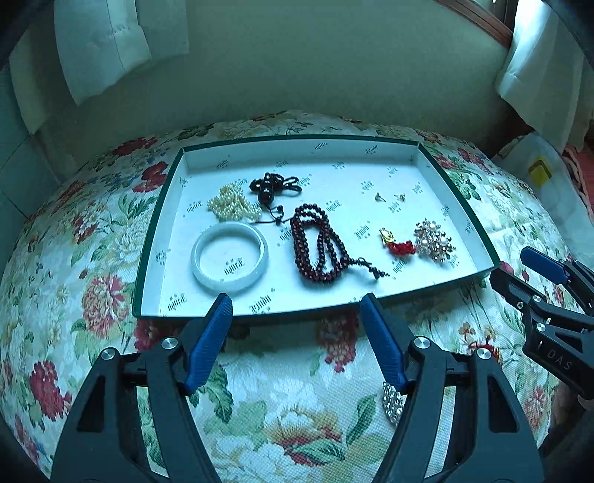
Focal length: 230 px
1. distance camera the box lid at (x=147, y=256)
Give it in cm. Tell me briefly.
Close to 16.0cm.
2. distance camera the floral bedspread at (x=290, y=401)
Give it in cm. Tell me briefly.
Close to 13.1cm.
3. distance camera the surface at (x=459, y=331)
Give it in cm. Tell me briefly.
Close to 16.0cm.
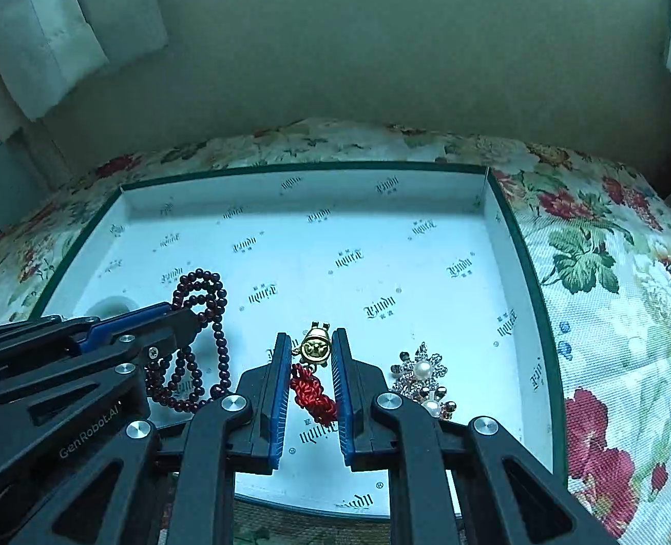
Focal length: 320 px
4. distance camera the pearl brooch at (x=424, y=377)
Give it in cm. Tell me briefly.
Close to 13.2cm.
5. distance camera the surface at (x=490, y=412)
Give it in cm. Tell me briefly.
Close to 13.2cm.
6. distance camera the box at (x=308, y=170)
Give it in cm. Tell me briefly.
Close to 22.4cm.
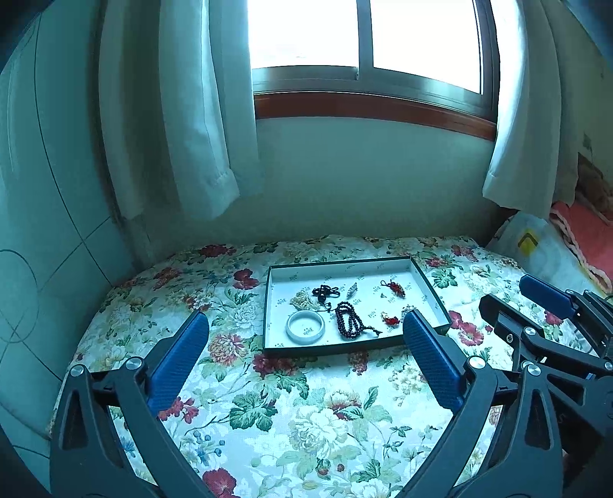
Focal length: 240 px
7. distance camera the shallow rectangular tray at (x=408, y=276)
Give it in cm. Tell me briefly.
Close to 51.1cm.
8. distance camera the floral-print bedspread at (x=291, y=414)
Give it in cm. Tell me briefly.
Close to 27.2cm.
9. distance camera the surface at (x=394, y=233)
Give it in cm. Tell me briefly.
Close to 75.9cm.
